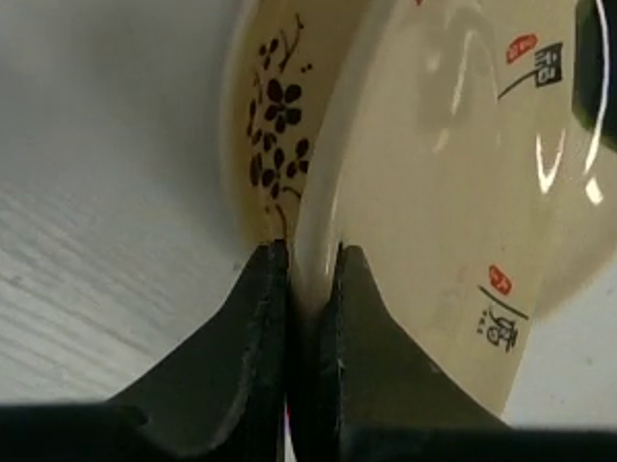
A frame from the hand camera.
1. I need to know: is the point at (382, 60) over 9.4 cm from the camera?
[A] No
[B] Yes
[B]
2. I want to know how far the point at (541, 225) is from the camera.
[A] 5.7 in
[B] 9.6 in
[B]
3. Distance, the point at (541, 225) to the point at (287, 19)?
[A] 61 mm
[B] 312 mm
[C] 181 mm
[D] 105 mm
[D]
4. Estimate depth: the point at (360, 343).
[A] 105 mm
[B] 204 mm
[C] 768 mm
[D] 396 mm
[A]
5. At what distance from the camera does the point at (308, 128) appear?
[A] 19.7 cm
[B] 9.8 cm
[A]
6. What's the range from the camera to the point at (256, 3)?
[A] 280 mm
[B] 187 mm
[B]
